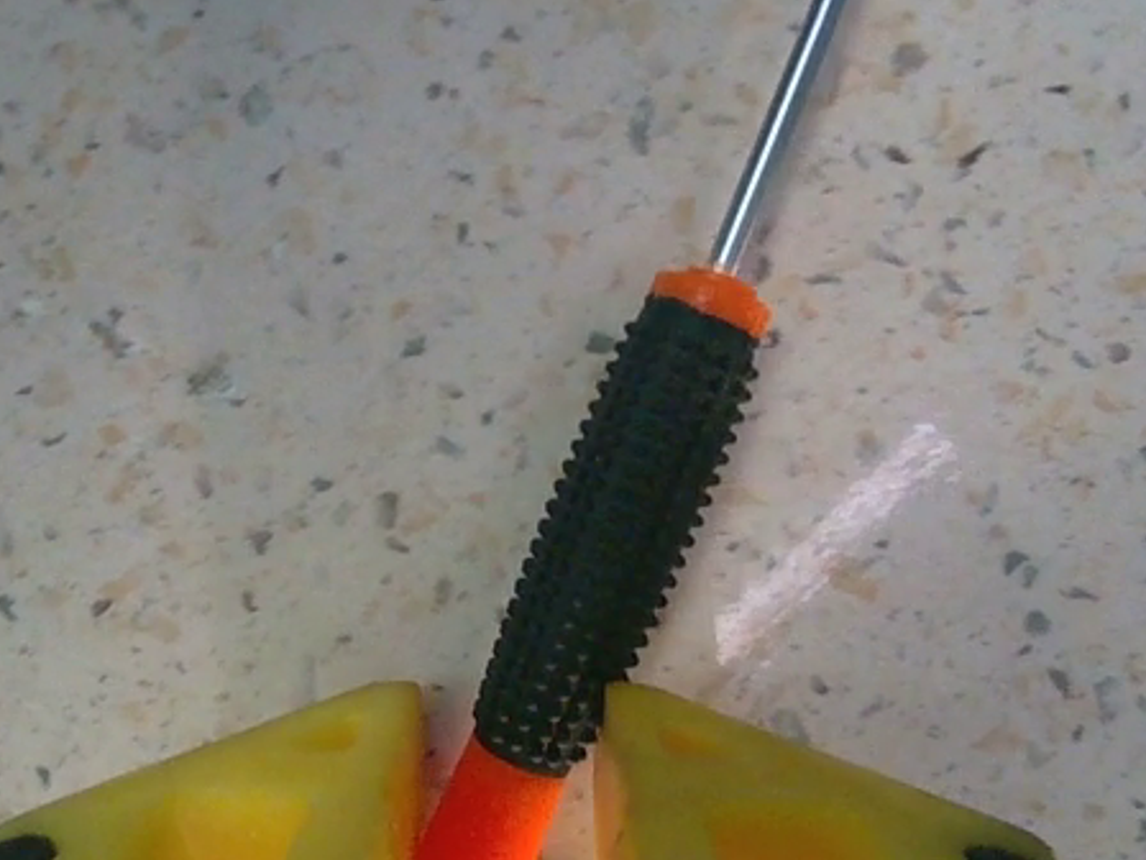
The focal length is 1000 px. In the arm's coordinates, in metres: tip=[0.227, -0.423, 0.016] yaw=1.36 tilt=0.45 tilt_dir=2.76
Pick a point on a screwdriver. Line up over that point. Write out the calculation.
Screwdriver: pixel (635, 508)
Going straight down, the gripper lands at: (504, 743)
Offset right in the picture ≈ 0.011 m
Offset up in the picture ≈ 0.023 m
Picture right, in the arm's axes = (cos(yaw), sin(yaw)) = (cos(1.36), sin(1.36)) = (0.209, 0.978)
Picture up, in the arm's axes = (-sin(yaw), cos(yaw)) = (-0.978, 0.209)
Move = offset right * picture right + offset up * picture up = 0.011 * (0.209, 0.978) + 0.023 * (-0.978, 0.209) = (-0.020, 0.016) m
Goal = tip + move = (0.227, -0.423) + (-0.020, 0.016) = (0.207, -0.407) m
Distance to move = sqrt((-0.020)^2 + 0.016^2) = 0.026 m
Lined up before moving (within 0.02 m)? 0.026 >= 0.02, so no
